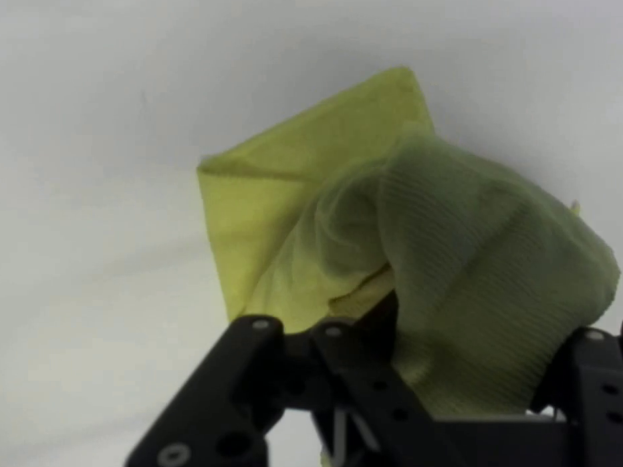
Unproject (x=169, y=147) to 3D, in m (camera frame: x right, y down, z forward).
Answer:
(-0.068, -0.042, 0.240)

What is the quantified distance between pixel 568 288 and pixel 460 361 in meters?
0.03

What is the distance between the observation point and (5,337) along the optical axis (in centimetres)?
26.7

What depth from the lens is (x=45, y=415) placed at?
279mm

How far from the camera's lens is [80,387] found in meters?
0.27

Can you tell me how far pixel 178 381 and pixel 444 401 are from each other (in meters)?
0.18

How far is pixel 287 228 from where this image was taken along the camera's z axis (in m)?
0.24

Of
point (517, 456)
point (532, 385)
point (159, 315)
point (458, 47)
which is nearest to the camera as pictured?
point (517, 456)

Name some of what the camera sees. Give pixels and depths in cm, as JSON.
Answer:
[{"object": "towel", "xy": [481, 263], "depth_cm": 12.9}]

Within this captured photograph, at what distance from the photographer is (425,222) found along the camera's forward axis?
0.13 metres

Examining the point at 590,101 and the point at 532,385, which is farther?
the point at 590,101

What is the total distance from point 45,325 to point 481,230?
0.24m

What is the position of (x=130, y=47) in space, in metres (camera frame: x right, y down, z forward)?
(-0.083, -0.085, 0.229)

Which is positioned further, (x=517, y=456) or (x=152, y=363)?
(x=152, y=363)

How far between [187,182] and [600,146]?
0.20m

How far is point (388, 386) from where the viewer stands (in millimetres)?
93

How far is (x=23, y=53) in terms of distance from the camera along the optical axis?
23.0cm

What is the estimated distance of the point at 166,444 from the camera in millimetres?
85
